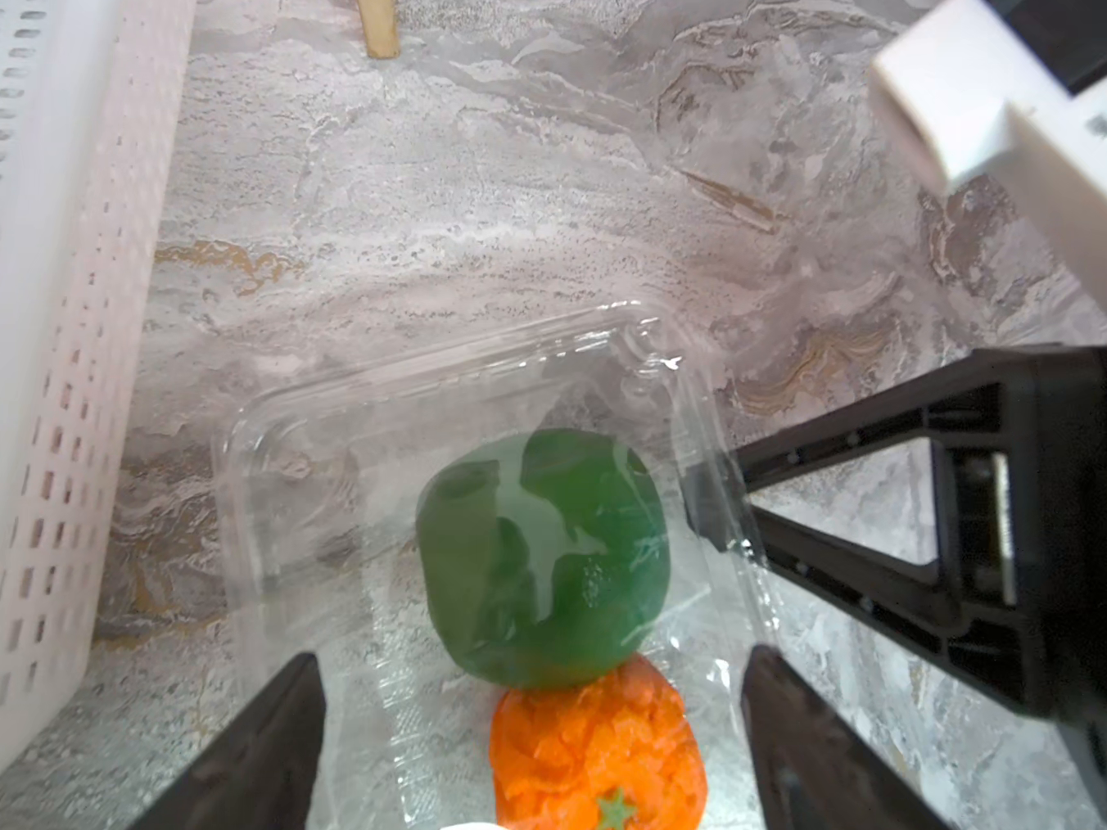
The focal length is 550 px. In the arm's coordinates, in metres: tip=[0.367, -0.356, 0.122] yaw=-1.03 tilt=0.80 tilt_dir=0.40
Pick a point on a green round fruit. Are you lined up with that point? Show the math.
Green round fruit: pixel (542, 560)
Spot straight below the gripper: (512, 640)
Offset right in the picture ≈ 0.007 m
Offset up in the picture ≈ 0.018 m
Picture right, in the arm's axes = (cos(yaw), sin(yaw)) = (cos(-1.03), sin(-1.03)) = (0.515, -0.857)
Picture up, in the arm's axes = (-sin(yaw), cos(yaw)) = (0.857, 0.515)
Move = offset right * picture right + offset up * picture up = 0.007 * (0.515, -0.857) + 0.018 * (0.857, 0.515) = (0.019, 0.003) m
New position = tip + move = (0.367, -0.356) + (0.019, 0.003) = (0.386, -0.353) m
Length of the move = sqrt(0.019^2 + 0.003^2) = 0.019 m
Lined up (within 0.02 m)? 0.019 < 0.02, so yes
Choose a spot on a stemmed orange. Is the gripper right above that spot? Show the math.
Stemmed orange: pixel (599, 755)
Spot straight below the gripper: (512, 640)
Offset right in the picture ≈ 0.023 m
Offset up in the picture ≈ -0.026 m
Picture right, in the arm's axes = (cos(yaw), sin(yaw)) = (cos(-1.03), sin(-1.03)) = (0.515, -0.857)
Picture up, in the arm's axes = (-sin(yaw), cos(yaw)) = (0.857, 0.515)
Move = offset right * picture right + offset up * picture up = 0.023 * (0.515, -0.857) + (-0.026) * (0.857, 0.515) = (-0.010, -0.033) m
New position = tip + move = (0.367, -0.356) + (-0.010, -0.033) = (0.357, -0.389) m
Length of the move = sqrt((-0.010)^2 + (-0.033)^2) = 0.034 m
Lined up (within 0.02 m)? 0.034 >= 0.02, so no
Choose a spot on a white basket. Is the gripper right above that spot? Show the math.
White basket: pixel (36, 390)
Spot straight below the gripper: (512, 640)
Offset right in the picture ≈ -0.095 m
Offset up in the picture ≈ 0.046 m
Picture right, in the arm's axes = (cos(yaw), sin(yaw)) = (cos(-1.03), sin(-1.03)) = (0.515, -0.857)
Picture up, in the arm's axes = (-sin(yaw), cos(yaw)) = (0.857, 0.515)
Move = offset right * picture right + offset up * picture up = -0.095 * (0.515, -0.857) + 0.046 * (0.857, 0.515) = (-0.010, 0.105) m
New position = tip + move = (0.367, -0.356) + (-0.010, 0.105) = (0.357, -0.251) m
Length of the move = sqrt((-0.010)^2 + 0.105^2) = 0.105 m
Lined up (within 0.02 m)? 0.105 >= 0.02, so no
